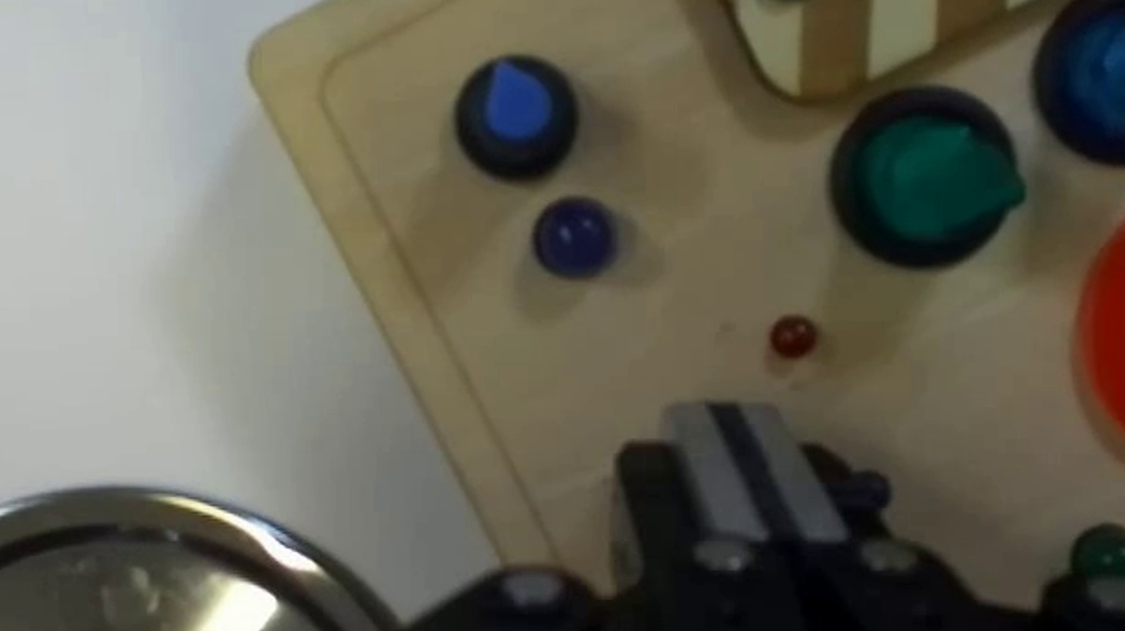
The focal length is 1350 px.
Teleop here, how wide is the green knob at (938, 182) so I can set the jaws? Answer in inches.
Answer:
0.6in
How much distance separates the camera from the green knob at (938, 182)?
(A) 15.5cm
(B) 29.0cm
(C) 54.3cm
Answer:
A
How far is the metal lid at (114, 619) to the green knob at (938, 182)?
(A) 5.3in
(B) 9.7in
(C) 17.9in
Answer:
A
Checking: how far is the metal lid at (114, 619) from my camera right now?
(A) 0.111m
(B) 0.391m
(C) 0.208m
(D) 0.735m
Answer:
C
